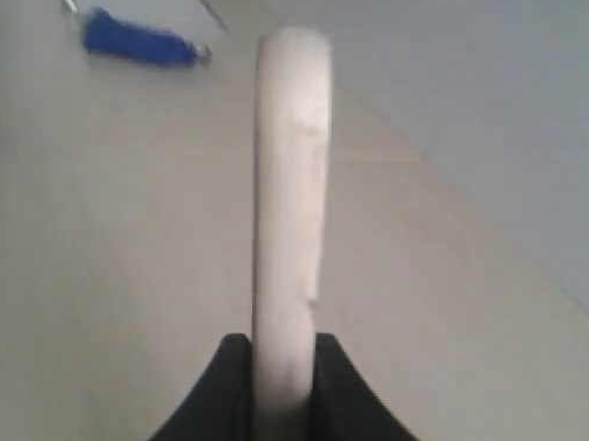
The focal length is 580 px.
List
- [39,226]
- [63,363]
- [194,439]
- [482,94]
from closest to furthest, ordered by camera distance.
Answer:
[194,439] → [63,363] → [39,226] → [482,94]

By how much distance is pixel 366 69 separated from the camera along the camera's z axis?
0.982 meters

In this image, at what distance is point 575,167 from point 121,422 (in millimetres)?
518

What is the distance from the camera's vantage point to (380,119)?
96.0 cm

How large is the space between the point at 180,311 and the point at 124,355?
68mm

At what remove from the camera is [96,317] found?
486 mm

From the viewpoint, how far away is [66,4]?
1.106 meters

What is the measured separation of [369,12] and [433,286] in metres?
0.528

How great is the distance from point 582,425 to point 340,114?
58.8 centimetres

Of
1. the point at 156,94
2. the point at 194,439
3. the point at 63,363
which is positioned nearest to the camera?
the point at 194,439

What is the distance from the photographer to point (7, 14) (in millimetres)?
997

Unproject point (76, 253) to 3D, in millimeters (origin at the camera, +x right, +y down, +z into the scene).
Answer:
(-206, 32, 544)

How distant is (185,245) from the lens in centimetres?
59.0

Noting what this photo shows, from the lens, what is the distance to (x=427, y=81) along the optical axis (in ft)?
2.743

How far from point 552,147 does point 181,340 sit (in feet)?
1.497

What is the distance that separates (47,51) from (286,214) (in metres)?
0.950

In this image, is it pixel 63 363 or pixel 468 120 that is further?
pixel 468 120

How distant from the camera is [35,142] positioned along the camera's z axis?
2.259 feet

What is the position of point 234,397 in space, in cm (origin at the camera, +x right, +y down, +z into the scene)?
(-0.9, 2.7, 9.0)

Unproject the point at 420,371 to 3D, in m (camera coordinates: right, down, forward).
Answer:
(0.111, 0.133, 0.518)

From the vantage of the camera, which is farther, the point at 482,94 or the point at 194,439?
the point at 482,94

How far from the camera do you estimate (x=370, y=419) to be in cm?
8.5

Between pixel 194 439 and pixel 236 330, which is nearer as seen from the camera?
pixel 194 439
